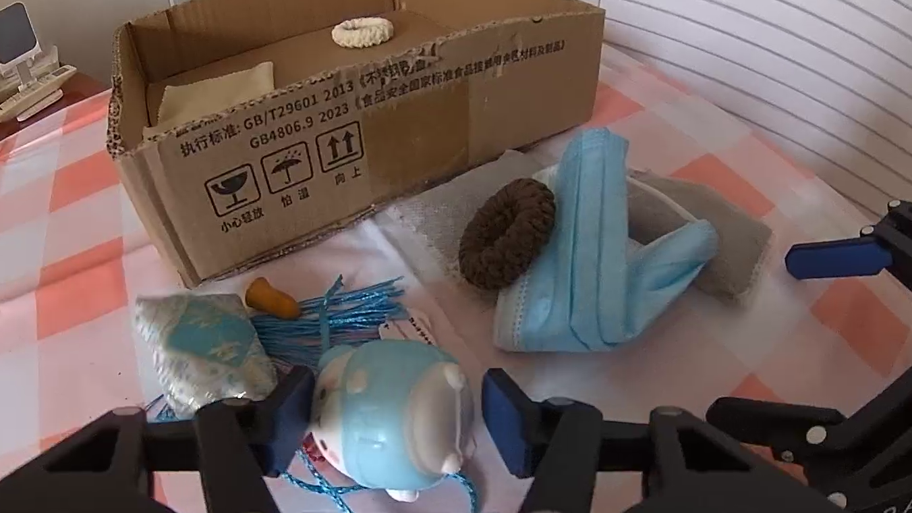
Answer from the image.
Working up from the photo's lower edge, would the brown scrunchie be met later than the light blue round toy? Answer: Yes.
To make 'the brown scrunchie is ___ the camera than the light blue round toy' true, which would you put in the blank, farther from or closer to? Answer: Farther from.
